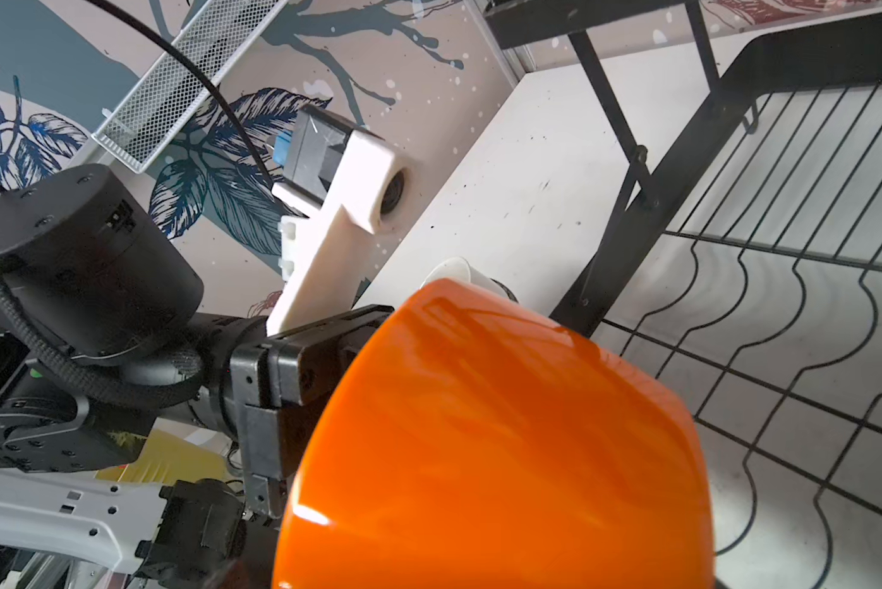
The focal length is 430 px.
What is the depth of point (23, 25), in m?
0.485
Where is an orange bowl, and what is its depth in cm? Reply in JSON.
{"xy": [495, 555], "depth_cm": 7.1}
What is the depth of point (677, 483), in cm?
8.0
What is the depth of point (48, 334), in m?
0.171
